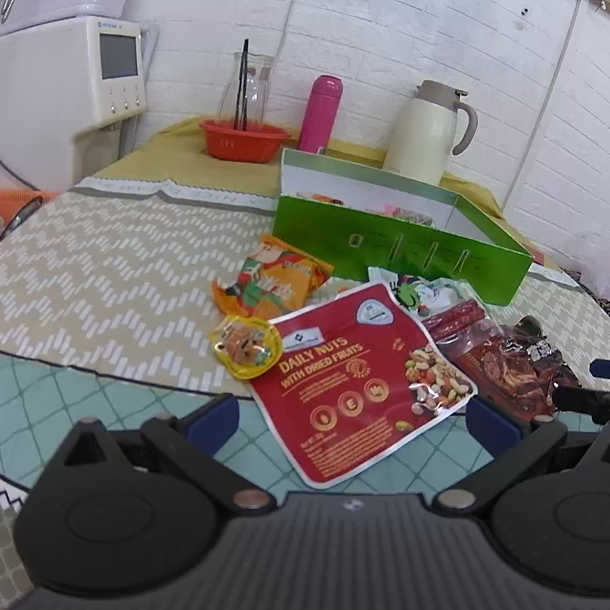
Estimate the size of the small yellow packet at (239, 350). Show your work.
Physical size ≈ 3.8 cm
Edges: (224, 366), (268, 322)
Size in the image = √((268 - 224)² + (366 - 322)²) = 62 px
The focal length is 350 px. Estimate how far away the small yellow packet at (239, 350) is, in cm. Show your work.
Distance from the camera = focal length · physical size / size in the image = 350 · 3.8 / 62 = 21.5 cm
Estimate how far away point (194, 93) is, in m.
0.605
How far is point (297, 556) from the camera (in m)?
0.043
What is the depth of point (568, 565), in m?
0.035
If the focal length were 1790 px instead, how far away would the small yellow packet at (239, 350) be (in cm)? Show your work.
Distance from the camera = focal length · physical size / size in the image = 1790 · 3.8 / 62 = 109.7 cm
